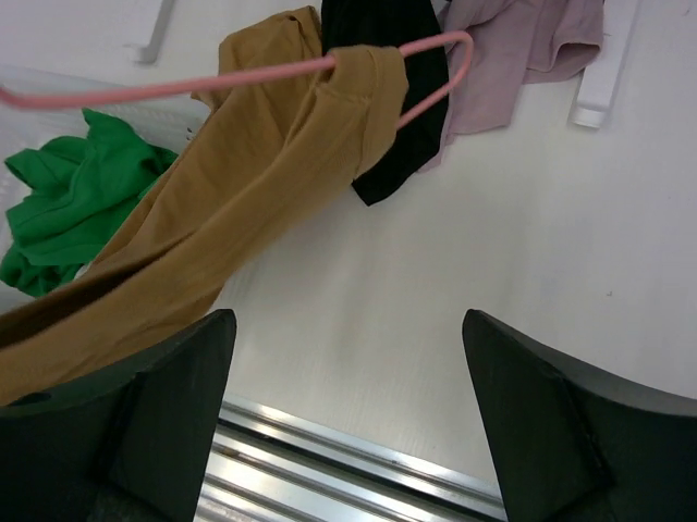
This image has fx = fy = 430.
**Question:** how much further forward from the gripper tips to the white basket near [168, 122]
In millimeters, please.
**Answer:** 281 millimeters

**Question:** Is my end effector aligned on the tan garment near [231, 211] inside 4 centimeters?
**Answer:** nope

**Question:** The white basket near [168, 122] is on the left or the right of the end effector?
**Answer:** left

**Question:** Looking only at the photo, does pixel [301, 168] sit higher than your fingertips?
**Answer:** yep

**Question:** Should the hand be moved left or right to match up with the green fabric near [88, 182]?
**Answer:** left

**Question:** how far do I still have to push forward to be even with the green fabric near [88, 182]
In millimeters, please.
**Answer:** 243 millimeters

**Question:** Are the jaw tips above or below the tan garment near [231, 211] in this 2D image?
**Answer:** below

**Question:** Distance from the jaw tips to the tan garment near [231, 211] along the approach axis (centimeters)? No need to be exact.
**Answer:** 7 centimeters

